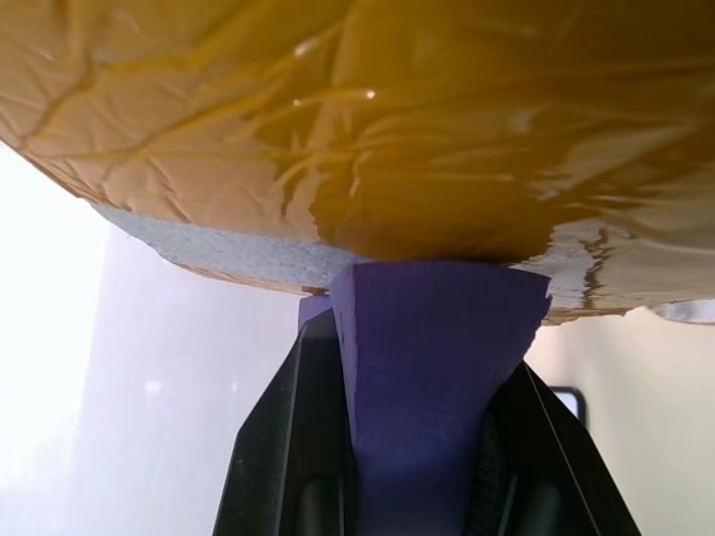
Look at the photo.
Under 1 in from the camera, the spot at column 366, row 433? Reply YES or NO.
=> NO
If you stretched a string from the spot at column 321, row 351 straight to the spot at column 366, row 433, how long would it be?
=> 0.6 in
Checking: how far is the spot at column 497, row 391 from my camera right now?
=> 2.6 in
